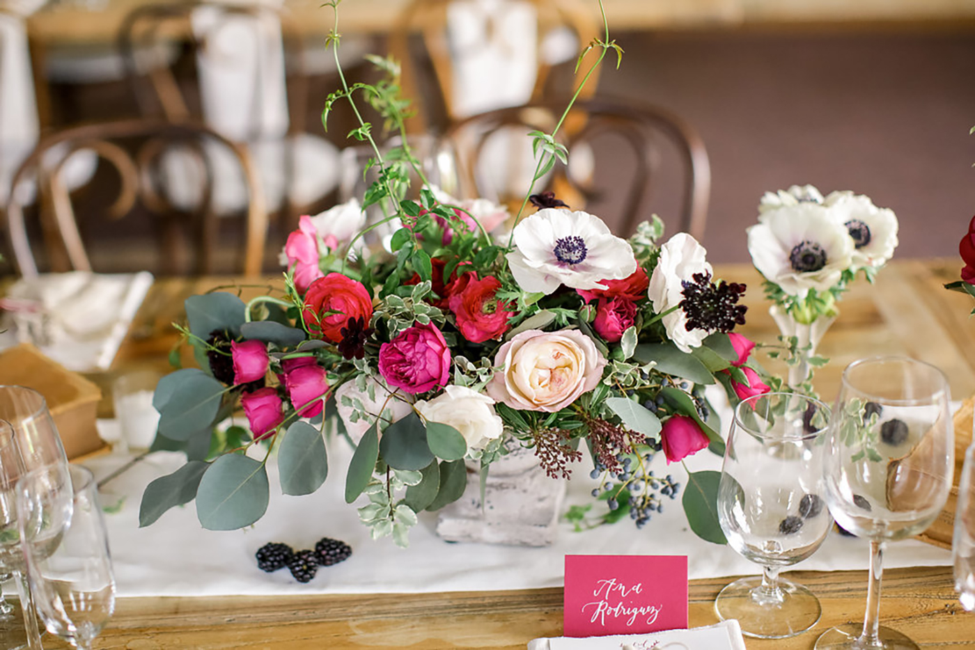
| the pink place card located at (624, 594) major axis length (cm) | 10 |
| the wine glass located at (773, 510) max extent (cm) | 19 |
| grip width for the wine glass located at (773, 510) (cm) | 8 |
